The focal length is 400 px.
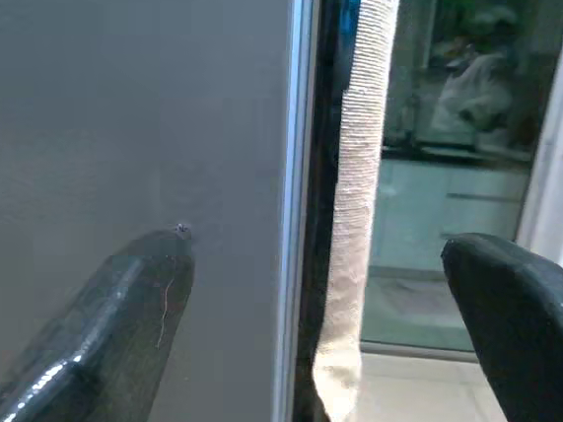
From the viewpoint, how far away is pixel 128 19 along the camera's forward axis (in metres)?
0.130

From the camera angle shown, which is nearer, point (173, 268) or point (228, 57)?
point (173, 268)

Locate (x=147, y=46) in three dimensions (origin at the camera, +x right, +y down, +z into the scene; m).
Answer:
(-0.043, -0.053, 0.129)

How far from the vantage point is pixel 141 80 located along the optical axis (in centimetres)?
12.8

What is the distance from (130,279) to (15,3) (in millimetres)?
117

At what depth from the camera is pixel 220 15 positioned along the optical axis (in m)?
0.132

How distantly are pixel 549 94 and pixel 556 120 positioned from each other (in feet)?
0.245

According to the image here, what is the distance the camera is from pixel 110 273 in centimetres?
7.0

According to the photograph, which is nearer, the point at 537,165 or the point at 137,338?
the point at 137,338

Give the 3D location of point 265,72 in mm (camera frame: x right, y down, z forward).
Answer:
(-5, -46, 134)

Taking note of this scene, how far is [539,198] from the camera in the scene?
1117mm

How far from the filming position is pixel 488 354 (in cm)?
8.0

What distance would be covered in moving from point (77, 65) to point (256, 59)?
0.187 feet

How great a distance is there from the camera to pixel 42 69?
0.425ft

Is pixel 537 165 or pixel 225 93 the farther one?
pixel 537 165

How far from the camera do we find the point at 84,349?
0.190ft

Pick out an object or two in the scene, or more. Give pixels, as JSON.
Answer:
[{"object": "hanging beige cloth", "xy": [360, 197]}]

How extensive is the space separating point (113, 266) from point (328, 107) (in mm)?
97
